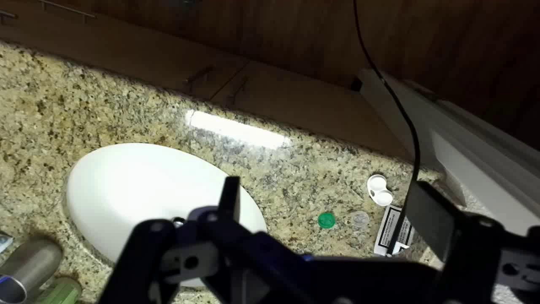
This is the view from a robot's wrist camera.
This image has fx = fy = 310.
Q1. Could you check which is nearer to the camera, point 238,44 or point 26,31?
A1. point 26,31

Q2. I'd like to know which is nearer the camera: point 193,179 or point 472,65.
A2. point 193,179

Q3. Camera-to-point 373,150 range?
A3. 0.534 m

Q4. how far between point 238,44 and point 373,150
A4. 0.922 m

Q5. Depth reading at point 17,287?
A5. 0.597 m

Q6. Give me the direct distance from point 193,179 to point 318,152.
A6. 0.232 m

